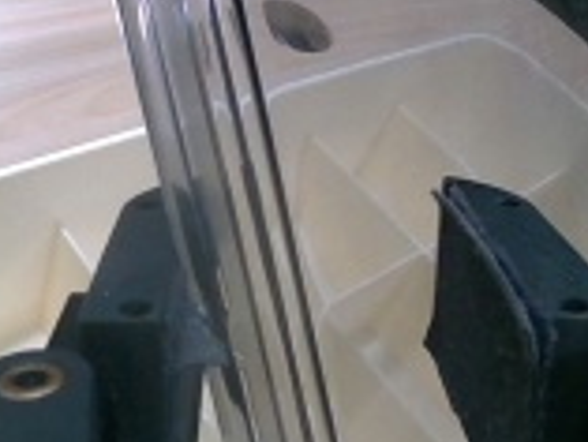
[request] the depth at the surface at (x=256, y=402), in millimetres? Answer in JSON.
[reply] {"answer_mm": 87}
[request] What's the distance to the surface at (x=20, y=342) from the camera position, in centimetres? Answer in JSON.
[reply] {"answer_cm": 26.0}
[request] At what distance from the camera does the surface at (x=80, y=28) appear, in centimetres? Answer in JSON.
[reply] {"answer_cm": 38.3}
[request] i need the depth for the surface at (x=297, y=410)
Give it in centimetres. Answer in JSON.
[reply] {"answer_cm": 8.8}
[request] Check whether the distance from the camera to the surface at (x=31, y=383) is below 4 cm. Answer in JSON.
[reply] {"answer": false}
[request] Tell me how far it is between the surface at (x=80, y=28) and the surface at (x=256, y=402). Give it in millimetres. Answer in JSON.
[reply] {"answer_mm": 332}
